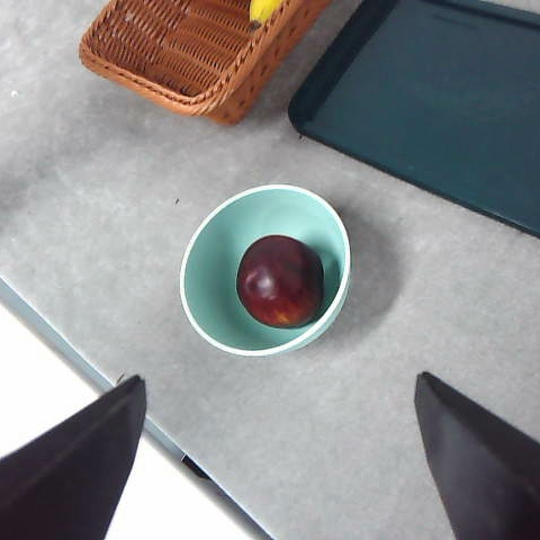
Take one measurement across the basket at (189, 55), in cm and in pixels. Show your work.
Actual size ≈ 18.7 cm
Edge pixels: (81, 61), (280, 61)
Size in the image = 280 − 81 = 199 px
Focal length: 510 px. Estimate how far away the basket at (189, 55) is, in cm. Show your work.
Depth = focal length × actual size ÷ size in the image = 510 × 18.7 ÷ 199 = 47.9 cm
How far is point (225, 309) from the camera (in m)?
0.36
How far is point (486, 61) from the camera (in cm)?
39.1
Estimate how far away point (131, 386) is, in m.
0.11
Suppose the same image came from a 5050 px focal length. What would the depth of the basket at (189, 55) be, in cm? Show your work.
Depth = focal length × actual size ÷ size in the image = 5050 × 18.7 ÷ 199 = 474.5 cm
